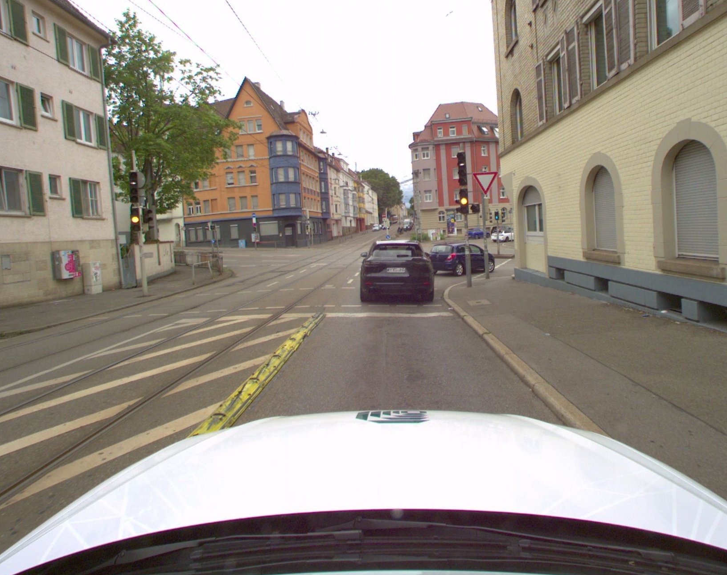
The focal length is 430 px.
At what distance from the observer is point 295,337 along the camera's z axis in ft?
23.6

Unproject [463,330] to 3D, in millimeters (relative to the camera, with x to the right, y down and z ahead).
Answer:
(1799, 739, 7716)

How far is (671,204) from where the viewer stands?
651cm

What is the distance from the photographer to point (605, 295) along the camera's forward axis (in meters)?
8.59

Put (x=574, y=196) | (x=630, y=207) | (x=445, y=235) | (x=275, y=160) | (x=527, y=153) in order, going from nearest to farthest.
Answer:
1. (x=630, y=207)
2. (x=574, y=196)
3. (x=527, y=153)
4. (x=275, y=160)
5. (x=445, y=235)

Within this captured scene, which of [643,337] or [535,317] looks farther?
[535,317]

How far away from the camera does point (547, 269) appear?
11.8 metres

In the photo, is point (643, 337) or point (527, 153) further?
point (527, 153)

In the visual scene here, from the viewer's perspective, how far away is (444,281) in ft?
56.3

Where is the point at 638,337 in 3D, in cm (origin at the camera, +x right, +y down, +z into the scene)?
(374, 66, 575)

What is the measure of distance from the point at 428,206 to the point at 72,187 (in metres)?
54.2

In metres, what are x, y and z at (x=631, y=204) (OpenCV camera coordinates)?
(4.77, -1.46, 7.34)

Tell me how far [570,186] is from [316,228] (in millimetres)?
61072

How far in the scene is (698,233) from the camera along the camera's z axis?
604 cm

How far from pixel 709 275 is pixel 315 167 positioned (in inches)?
2644

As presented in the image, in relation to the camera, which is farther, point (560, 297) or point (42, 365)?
point (560, 297)

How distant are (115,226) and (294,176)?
38.0m

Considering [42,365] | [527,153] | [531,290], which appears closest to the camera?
[42,365]

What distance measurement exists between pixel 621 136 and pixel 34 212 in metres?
17.8

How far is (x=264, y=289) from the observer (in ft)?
51.9

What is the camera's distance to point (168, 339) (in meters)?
7.92

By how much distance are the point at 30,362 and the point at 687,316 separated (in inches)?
386

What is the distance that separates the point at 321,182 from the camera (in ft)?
237
